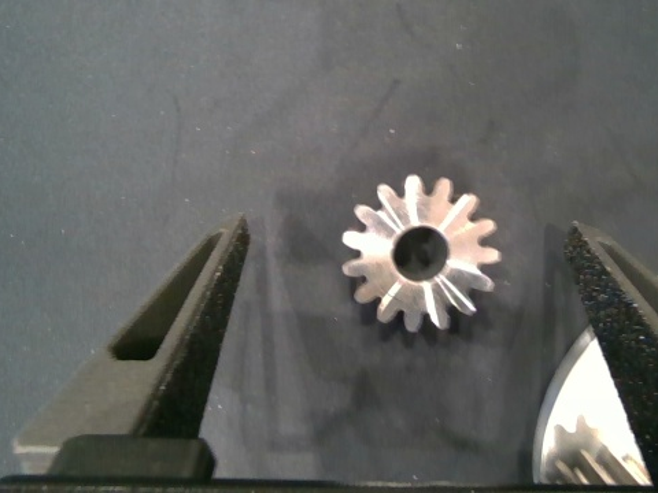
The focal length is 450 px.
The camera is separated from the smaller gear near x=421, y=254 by 138 mm.
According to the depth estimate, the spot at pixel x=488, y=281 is 135 mm from the camera.
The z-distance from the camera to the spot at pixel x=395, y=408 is 150 mm.
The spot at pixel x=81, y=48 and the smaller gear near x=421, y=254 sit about 126 mm from each other.
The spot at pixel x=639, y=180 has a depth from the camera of 134 mm.
